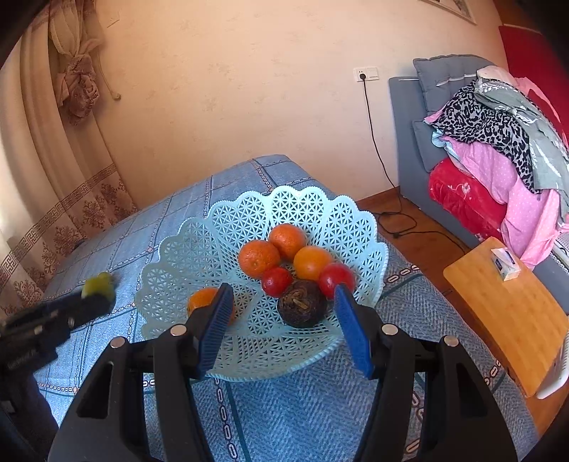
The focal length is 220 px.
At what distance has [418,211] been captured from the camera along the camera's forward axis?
1297mm

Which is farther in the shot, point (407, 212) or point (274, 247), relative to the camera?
point (407, 212)

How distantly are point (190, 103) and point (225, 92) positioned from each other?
7.39 inches

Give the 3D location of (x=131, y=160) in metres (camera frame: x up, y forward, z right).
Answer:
(0.409, 0.961, -0.848)

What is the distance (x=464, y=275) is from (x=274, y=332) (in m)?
0.724

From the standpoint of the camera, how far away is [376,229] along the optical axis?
16.3 centimetres

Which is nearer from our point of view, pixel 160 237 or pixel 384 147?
pixel 160 237

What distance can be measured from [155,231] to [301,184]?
1.002ft

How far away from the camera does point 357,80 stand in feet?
3.285

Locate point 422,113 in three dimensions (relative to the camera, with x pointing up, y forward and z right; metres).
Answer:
(0.758, 1.013, 0.883)

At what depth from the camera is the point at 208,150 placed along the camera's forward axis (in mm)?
1066

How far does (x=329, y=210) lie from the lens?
22.4 centimetres

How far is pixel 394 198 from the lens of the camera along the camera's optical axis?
148.2cm

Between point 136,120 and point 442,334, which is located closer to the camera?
point 442,334

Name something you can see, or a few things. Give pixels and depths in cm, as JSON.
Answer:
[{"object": "pale blue lattice basket", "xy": [199, 249], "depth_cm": 23.7}, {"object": "blue checked cloth", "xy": [306, 409], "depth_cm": 10.8}]

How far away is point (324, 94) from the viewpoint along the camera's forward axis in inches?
40.39

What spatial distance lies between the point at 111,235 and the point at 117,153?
2.536ft

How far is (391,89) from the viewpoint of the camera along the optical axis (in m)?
1.033
